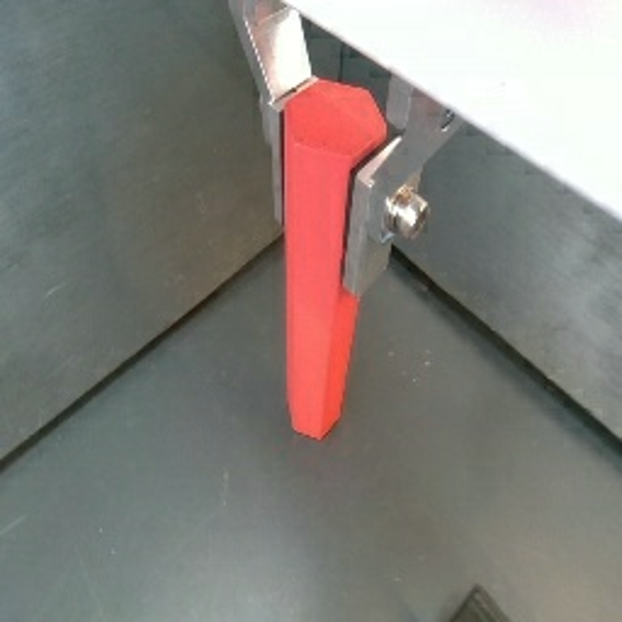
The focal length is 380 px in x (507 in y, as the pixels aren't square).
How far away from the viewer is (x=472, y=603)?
15.6cm

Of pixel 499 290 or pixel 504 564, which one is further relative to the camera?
pixel 499 290

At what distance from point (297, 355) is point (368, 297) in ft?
0.350

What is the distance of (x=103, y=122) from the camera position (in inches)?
9.31

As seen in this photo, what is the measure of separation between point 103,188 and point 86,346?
0.246ft

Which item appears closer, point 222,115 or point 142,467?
point 142,467

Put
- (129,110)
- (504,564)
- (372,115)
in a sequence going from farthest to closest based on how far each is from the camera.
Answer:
(129,110), (504,564), (372,115)

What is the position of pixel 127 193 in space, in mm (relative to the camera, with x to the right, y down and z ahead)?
(-114, -58, 244)

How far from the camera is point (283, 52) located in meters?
0.126

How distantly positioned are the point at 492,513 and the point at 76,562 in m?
0.223

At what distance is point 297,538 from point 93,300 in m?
0.164

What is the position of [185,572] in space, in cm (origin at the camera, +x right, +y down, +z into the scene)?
(-6.1, 10.0, 19.5)

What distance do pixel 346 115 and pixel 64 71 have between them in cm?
19.5

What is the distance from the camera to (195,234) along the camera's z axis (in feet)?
0.874

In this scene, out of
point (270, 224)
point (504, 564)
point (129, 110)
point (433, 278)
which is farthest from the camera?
point (270, 224)

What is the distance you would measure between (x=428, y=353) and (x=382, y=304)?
0.138 feet

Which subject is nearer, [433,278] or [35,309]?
[35,309]

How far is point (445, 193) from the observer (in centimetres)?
27.2

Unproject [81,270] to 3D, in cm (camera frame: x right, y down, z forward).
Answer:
(-13.7, -2.0, 23.2)

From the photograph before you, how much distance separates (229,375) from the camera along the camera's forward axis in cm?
25.0

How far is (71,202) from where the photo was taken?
0.229 metres

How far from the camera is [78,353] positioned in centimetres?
23.3

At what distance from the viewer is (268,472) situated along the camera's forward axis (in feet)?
0.719
